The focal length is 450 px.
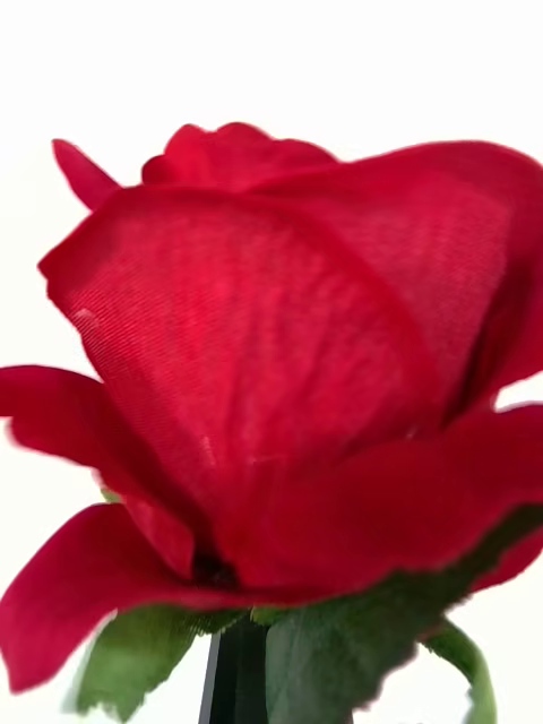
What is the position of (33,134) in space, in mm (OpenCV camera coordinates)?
(-110, -109, 209)

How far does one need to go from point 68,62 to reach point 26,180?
0.186 ft

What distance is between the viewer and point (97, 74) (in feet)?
0.653

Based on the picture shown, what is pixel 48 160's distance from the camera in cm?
21.0

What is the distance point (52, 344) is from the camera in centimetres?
22.5

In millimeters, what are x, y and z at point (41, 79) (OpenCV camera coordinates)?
(-104, -132, 204)

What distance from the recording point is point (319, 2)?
173 millimetres

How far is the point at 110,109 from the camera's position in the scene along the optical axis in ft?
0.657

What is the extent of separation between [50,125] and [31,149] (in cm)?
1.5

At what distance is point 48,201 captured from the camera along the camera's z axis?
21.3cm

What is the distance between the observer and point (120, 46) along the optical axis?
195 mm

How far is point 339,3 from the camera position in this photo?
0.171m

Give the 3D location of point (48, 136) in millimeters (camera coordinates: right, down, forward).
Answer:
(-103, -107, 208)

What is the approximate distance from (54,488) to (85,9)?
0.232 metres

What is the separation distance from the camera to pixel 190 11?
0.185 metres
